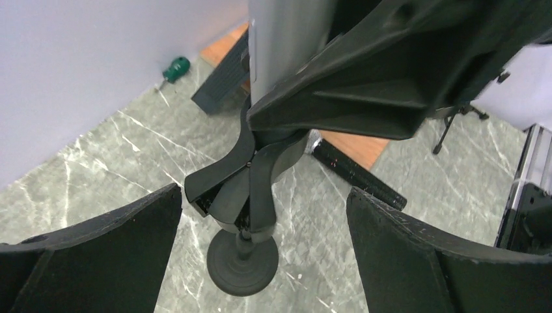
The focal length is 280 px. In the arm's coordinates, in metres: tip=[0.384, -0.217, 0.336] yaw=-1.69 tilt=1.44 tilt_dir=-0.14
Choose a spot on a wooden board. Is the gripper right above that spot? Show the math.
Wooden board: at (362, 148)
Going straight down, the gripper lands at: (263, 191)
Offset right in the image: about 0.212 m
Offset up in the image: about 0.244 m
Image right, in the arm's axes = (cos(yaw), sin(yaw)) = (cos(-1.69), sin(-1.69)) = (-0.119, -0.993)
Image up, in the arm's axes = (-sin(yaw), cos(yaw)) = (0.993, -0.119)
Move = offset right * image right + offset up * image up = 0.212 * (-0.119, -0.993) + 0.244 * (0.993, -0.119) = (0.217, -0.240) m
Target = tip + move = (0.384, -0.217) + (0.217, -0.240) = (0.601, -0.457) m
Length of the move = sqrt(0.217^2 + (-0.240)^2) = 0.324 m
Lined up (within 0.02 m)? 0.324 >= 0.02, so no
